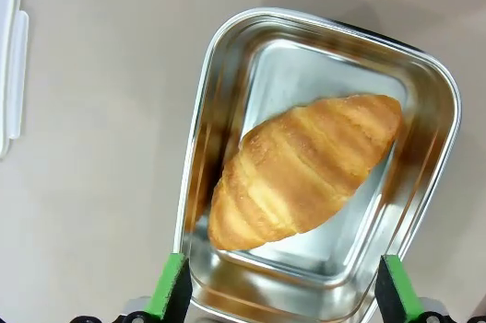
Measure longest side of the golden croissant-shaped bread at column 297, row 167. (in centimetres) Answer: About 12.7 cm
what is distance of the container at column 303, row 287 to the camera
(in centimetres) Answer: About 23.3 cm
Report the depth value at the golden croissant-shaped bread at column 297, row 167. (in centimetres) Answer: About 17.4 cm
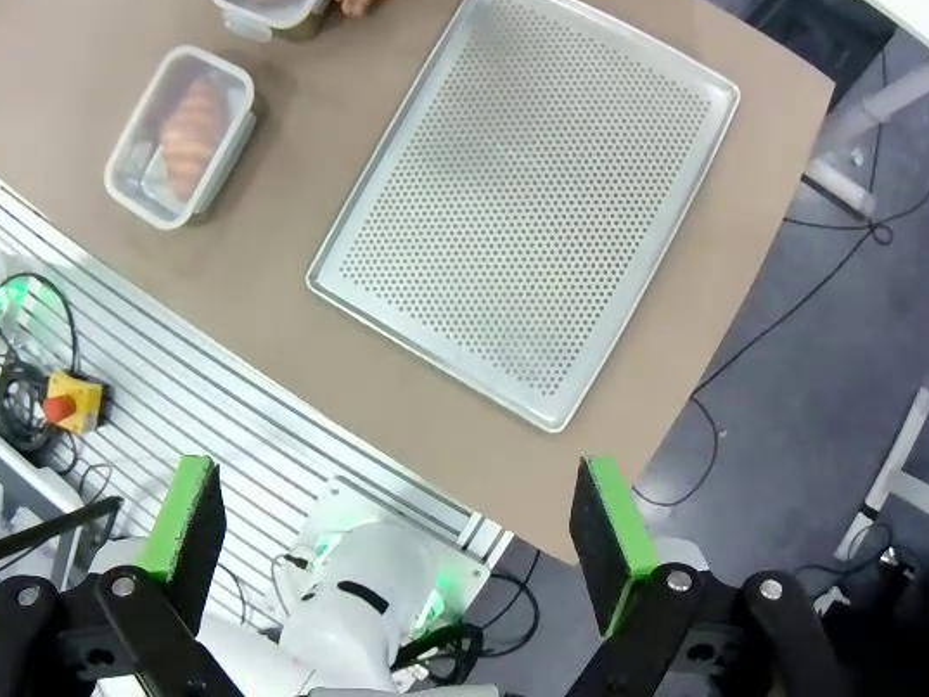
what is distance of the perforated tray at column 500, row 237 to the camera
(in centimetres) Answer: About 62.1 cm
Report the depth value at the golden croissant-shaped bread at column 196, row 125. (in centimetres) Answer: About 68.5 cm
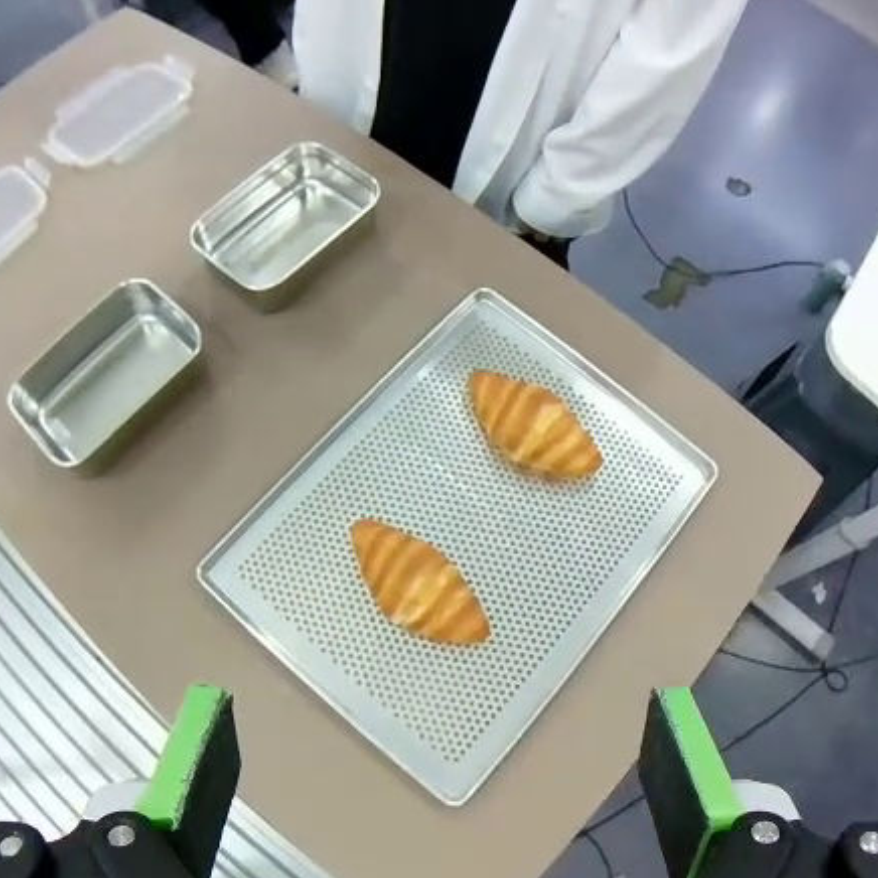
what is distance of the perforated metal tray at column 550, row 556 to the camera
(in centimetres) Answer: About 65.4 cm
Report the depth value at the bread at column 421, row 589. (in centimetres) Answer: About 59.1 cm
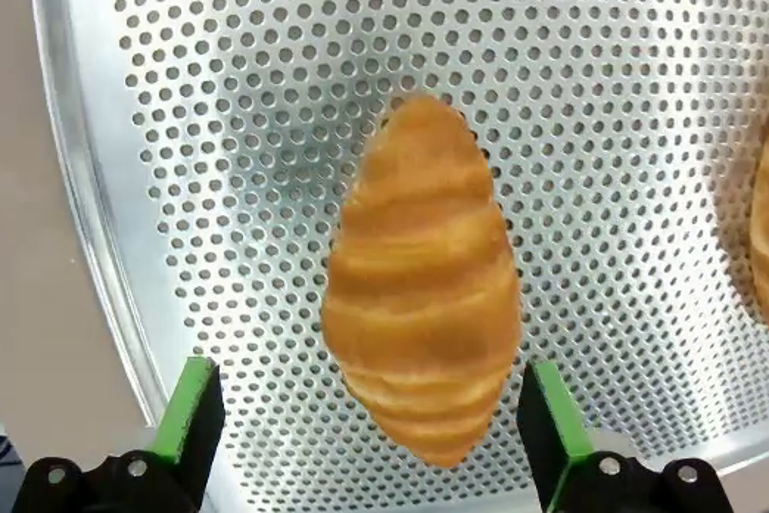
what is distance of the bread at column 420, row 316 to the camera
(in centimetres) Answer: About 15.9 cm
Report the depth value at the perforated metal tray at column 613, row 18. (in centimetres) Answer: About 17.1 cm
